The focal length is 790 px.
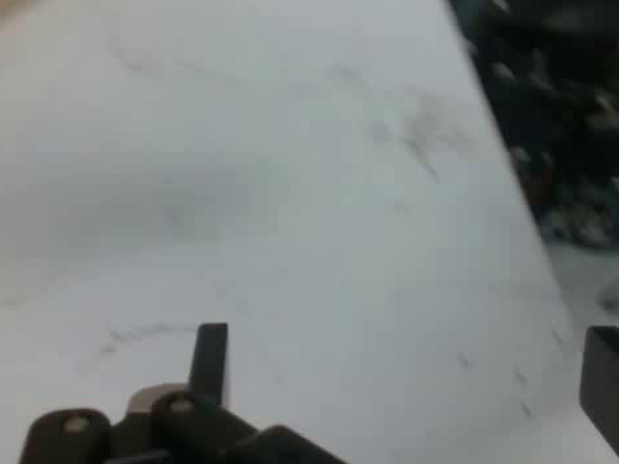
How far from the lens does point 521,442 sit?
1.193 ft

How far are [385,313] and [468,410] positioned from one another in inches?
2.20

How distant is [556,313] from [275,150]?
147 millimetres

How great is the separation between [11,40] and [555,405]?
29.4 centimetres

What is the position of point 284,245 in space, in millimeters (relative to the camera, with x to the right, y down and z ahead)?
(-11, 6, 358)

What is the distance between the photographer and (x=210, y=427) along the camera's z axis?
0.12 metres

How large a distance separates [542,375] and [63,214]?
0.739ft

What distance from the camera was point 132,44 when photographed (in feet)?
1.17

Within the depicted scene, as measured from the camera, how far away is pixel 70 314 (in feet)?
1.14

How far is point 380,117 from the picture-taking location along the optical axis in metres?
0.36

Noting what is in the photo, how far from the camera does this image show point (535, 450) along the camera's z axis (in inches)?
14.34

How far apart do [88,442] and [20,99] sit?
271 millimetres

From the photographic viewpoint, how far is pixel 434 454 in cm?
36.0

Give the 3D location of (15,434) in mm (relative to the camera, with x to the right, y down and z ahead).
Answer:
(-127, 88, 343)

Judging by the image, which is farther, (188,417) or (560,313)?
(560,313)

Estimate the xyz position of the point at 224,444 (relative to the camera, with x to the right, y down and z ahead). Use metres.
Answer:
(-0.012, 0.031, 0.117)

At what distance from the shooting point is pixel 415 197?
1.197 feet

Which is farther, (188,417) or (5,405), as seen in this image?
(5,405)

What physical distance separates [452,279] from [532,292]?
0.120 ft

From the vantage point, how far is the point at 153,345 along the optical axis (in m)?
0.35

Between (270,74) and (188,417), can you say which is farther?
(270,74)
